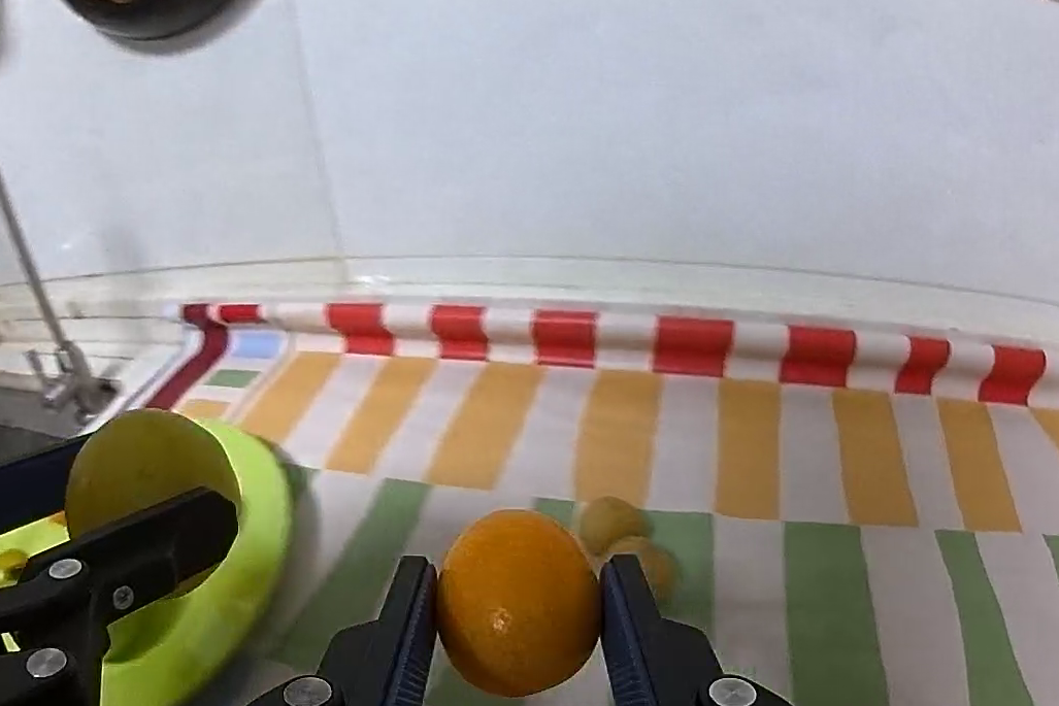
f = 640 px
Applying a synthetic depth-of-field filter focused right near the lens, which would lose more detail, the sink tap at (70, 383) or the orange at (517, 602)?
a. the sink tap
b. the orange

a.

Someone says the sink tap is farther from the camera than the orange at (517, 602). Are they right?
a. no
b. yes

b.

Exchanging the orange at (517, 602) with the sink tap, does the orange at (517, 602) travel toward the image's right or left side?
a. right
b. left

b.

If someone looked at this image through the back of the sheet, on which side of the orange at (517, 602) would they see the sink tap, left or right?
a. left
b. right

b.

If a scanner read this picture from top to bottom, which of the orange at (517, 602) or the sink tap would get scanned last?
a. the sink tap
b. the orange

b.

